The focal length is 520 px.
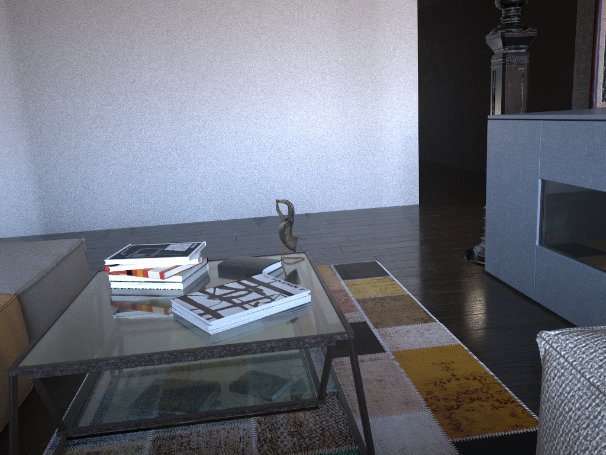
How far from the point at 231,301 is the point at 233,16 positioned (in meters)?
3.65

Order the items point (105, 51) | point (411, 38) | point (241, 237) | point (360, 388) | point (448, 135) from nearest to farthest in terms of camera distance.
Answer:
point (360, 388), point (241, 237), point (105, 51), point (411, 38), point (448, 135)

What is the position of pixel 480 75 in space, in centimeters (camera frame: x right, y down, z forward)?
(227, -198, 671)

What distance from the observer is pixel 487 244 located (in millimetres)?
2798

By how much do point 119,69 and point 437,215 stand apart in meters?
2.92

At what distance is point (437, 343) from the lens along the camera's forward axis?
2.03 metres

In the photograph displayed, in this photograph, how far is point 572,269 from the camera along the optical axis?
2.09 meters

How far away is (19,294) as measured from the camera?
73.3 inches

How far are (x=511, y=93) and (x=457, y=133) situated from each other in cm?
486

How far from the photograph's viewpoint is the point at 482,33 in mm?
6580

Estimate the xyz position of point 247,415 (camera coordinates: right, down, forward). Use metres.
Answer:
(-0.14, 0.45, 1.28)

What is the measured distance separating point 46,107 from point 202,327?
3.83 m

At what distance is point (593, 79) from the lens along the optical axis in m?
4.89

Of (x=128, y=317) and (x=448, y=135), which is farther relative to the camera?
(x=448, y=135)

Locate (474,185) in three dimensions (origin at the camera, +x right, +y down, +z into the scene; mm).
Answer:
(1920, -506, 5881)

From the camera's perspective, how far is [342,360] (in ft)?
6.35

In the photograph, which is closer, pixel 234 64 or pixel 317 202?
pixel 234 64

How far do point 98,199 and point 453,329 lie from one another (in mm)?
3465

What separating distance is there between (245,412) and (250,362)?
11.6 inches

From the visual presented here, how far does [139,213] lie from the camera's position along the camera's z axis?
4.65 metres

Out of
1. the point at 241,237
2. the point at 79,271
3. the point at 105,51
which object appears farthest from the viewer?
the point at 105,51

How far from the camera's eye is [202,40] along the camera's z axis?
14.5 ft
